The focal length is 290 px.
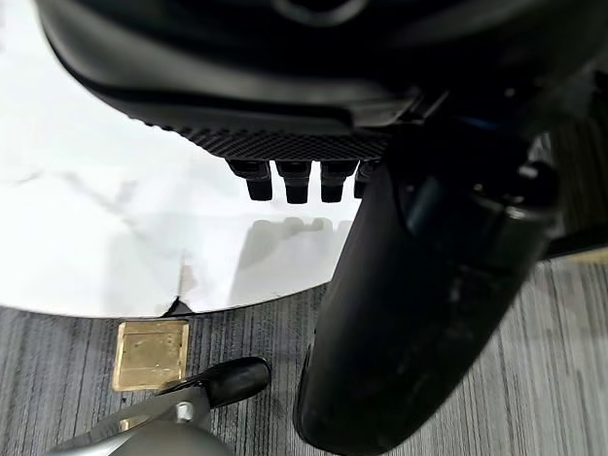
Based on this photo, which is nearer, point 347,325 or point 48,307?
point 347,325

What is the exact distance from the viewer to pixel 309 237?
0.256 m

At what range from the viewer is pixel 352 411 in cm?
6.6

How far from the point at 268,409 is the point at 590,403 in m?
0.817

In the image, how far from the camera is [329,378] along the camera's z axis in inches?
2.61

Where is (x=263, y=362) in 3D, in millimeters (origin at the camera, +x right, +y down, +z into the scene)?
(-84, 279, 606)

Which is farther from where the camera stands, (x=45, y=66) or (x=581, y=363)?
(x=581, y=363)

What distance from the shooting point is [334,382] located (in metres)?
0.065

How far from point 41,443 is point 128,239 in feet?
1.999

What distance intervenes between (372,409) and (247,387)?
0.590 m

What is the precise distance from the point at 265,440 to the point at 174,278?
0.521 m

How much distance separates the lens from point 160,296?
22.2 centimetres

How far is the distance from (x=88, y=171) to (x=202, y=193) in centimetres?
8.7

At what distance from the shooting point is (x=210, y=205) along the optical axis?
0.822 feet

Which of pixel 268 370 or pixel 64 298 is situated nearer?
pixel 64 298

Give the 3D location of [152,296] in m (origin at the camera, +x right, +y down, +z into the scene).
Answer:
(-0.111, 0.051, 0.221)

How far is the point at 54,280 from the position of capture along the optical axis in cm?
21.3

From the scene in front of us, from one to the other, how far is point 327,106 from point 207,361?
654 mm

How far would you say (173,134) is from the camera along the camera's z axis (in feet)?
0.867

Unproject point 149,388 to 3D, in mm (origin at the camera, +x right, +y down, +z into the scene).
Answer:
(-297, 310, 573)

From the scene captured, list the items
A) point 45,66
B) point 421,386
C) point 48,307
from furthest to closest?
1. point 45,66
2. point 48,307
3. point 421,386

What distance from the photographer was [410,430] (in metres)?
0.067

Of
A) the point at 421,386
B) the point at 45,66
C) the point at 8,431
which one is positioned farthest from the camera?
the point at 8,431
